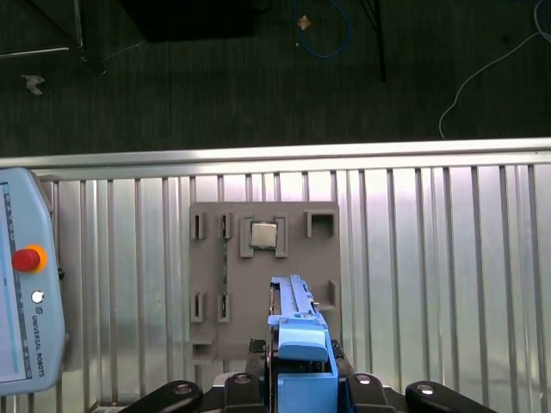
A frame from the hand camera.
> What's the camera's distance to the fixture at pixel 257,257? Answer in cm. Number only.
46.6
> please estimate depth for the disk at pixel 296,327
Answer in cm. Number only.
13.3
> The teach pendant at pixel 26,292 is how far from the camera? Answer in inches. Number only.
17.3
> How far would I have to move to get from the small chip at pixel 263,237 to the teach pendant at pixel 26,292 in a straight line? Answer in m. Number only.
0.318
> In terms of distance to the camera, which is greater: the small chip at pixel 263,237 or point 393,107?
point 393,107
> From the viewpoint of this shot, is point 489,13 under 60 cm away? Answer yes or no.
No.
